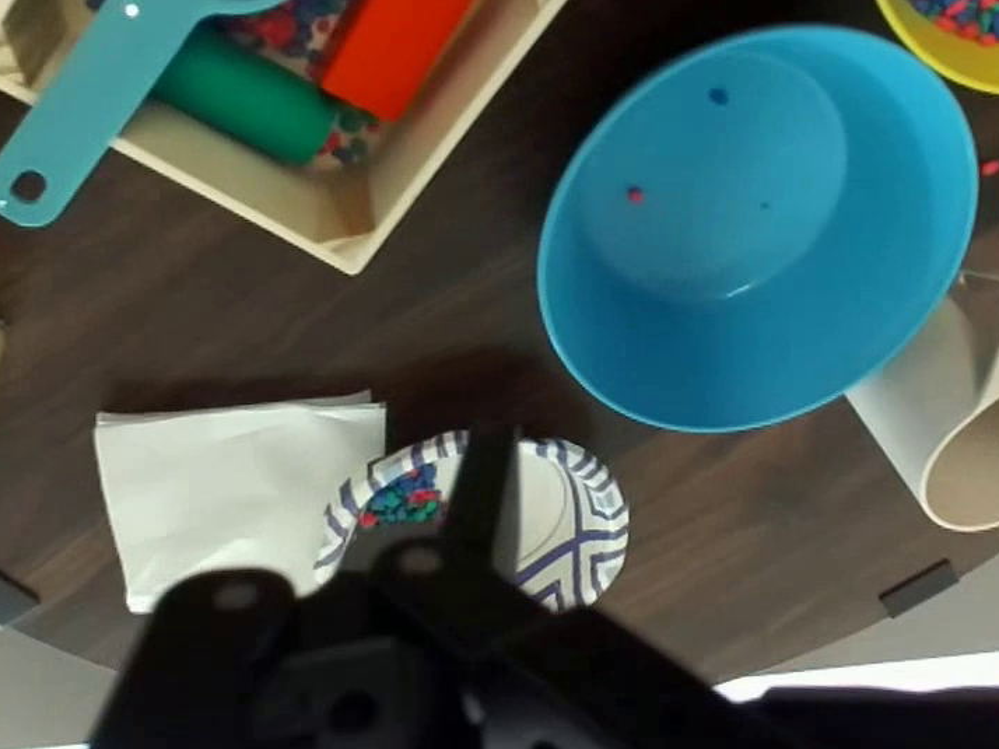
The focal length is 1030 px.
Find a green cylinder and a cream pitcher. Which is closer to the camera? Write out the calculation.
Green cylinder: at (251, 93), depth ≈ 34.8 cm
Cream pitcher: at (915, 388), depth ≈ 46.1 cm
Depths: 34.8 < 46.1
Answer: green cylinder
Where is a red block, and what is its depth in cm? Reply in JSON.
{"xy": [402, 17], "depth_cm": 33.9}
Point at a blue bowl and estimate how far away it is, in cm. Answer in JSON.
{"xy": [760, 219], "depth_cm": 45.6}
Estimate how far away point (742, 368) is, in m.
0.466
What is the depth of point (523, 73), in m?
0.397
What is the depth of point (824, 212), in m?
0.461
